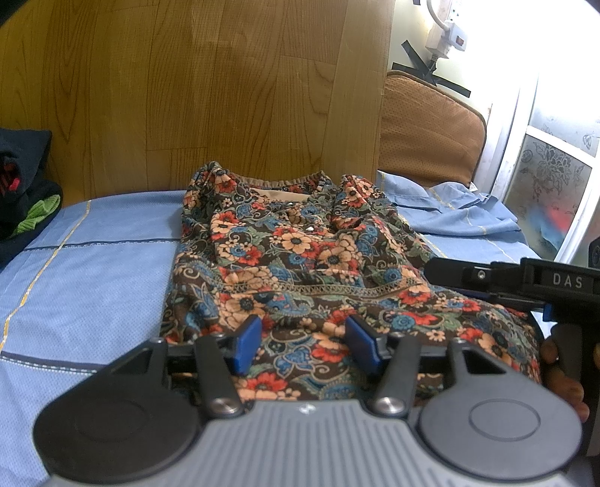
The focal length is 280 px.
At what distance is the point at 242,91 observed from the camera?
1.138 ft

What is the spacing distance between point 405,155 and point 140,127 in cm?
46.0

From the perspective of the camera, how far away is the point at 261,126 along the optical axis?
1.275 ft

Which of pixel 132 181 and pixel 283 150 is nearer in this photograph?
pixel 132 181

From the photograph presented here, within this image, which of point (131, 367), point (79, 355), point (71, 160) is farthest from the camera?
point (71, 160)

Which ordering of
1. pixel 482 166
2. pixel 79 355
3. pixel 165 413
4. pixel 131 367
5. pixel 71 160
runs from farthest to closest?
1. pixel 482 166
2. pixel 71 160
3. pixel 79 355
4. pixel 131 367
5. pixel 165 413

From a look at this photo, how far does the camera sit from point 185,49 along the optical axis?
27.9cm

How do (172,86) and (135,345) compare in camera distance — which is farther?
(172,86)

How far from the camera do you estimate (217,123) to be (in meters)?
0.361

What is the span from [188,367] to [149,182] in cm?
36.9

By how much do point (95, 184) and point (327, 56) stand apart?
15.96 inches

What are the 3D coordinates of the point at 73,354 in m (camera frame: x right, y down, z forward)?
(-0.162, 0.072, 0.137)

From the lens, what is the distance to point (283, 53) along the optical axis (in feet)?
1.088

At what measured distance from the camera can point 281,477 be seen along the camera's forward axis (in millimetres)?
40

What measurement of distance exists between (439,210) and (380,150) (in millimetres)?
152

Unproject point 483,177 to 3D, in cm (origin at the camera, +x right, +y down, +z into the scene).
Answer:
(46.8, -19.5, 60.3)

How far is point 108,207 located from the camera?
0.320m

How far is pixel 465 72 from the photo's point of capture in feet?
1.452

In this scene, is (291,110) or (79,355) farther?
(291,110)

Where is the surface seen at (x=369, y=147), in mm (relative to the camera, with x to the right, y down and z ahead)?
(114, -181, 455)

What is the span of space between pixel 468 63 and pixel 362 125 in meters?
0.332

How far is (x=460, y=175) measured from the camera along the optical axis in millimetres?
576

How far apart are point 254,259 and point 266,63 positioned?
294 mm
